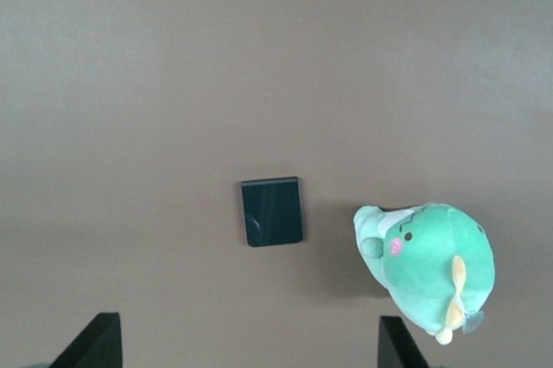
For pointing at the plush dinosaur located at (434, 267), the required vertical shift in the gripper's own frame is down.
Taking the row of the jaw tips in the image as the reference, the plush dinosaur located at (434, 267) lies above it.
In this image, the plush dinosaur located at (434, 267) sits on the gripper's right.
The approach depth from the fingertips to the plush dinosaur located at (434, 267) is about 9 inches.
